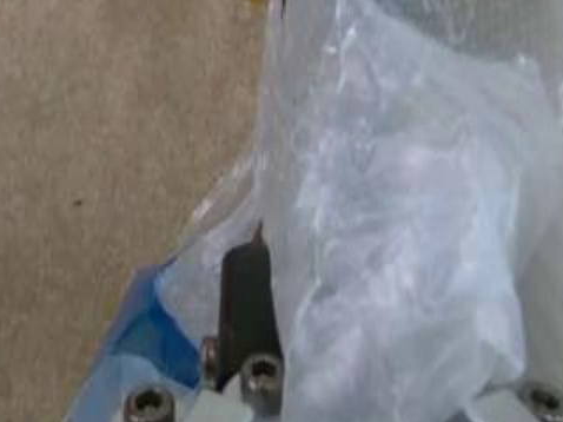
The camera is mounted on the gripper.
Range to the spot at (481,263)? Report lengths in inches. 3.7 in
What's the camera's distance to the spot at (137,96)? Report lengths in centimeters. 51.5 cm
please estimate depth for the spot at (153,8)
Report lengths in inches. 22.3 in
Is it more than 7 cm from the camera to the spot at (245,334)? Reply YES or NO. YES
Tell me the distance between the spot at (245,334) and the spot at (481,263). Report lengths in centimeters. 4.4 cm
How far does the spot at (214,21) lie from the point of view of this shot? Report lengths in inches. 23.1 in
